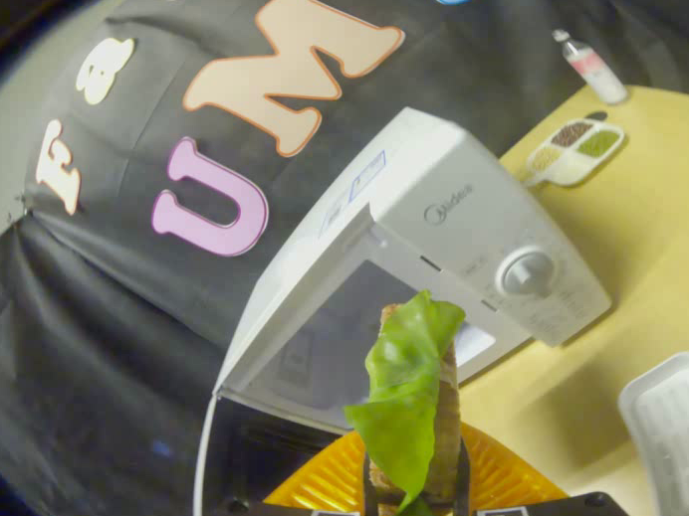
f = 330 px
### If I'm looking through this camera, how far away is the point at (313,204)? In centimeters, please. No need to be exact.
Approximately 72cm

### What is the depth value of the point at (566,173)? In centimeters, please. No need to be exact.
Approximately 39cm

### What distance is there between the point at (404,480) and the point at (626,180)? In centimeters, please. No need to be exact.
Approximately 46cm

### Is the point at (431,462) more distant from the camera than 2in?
Yes

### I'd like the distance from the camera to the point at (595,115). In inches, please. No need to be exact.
Approximately 16in

